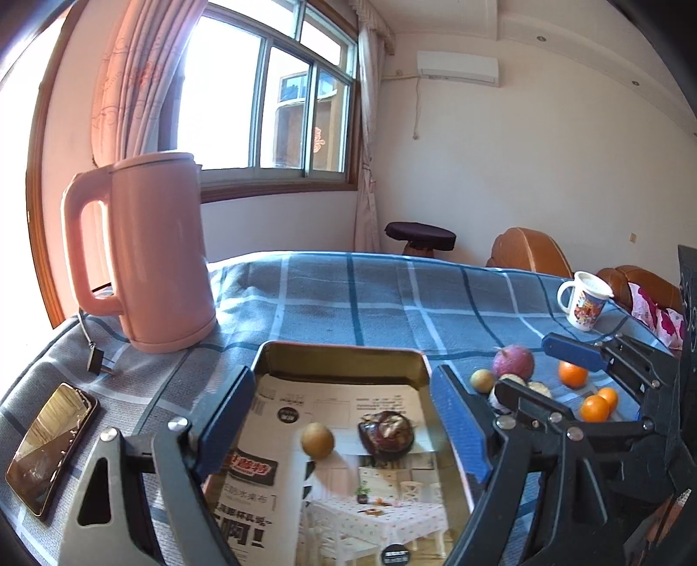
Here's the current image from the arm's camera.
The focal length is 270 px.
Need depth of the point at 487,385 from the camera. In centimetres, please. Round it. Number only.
24
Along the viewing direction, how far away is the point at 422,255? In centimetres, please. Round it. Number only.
208
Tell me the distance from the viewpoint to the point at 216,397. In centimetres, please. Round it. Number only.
9
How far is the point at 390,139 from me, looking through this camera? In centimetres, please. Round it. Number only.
225
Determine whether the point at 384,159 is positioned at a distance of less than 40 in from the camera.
No.
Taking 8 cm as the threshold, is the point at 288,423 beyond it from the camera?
Yes.
